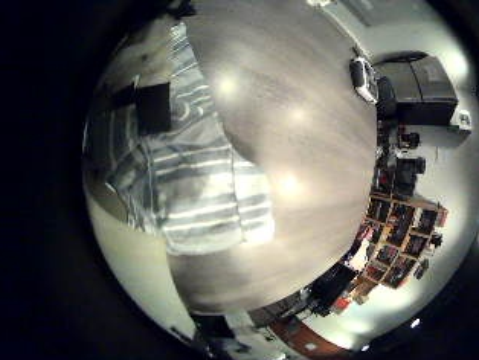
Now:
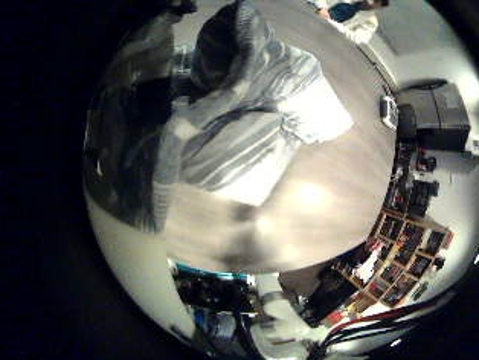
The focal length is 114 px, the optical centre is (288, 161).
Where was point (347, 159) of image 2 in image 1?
[289, 172]
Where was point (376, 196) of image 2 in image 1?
[356, 201]
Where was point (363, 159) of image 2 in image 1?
[330, 159]
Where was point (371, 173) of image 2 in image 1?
[346, 176]
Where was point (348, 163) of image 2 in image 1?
[295, 179]
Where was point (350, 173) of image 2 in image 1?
[302, 194]
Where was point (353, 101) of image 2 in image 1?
[295, 56]
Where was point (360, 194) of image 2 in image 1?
[331, 214]
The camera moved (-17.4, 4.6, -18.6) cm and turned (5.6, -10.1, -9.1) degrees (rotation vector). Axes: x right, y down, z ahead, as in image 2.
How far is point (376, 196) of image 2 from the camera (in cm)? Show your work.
In image 1: (356, 201)
Lens distortion: too large to triangulate
Depth by eye ≈ 49.6 cm
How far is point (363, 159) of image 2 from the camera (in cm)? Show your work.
In image 1: (330, 159)
Lens distortion: too large to triangulate
Depth by eye ≈ 41.8 cm
